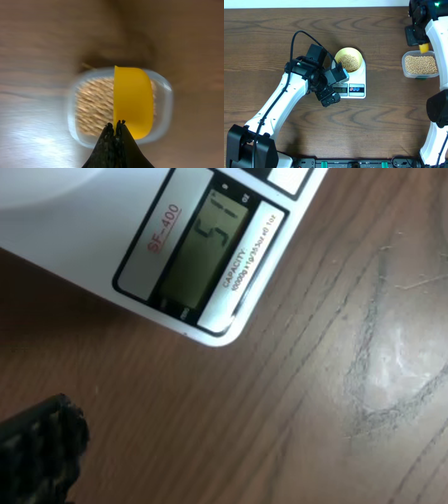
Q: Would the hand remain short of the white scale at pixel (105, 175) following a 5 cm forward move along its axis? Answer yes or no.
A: yes
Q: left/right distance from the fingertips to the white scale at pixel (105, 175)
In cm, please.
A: 7.3 cm to the left
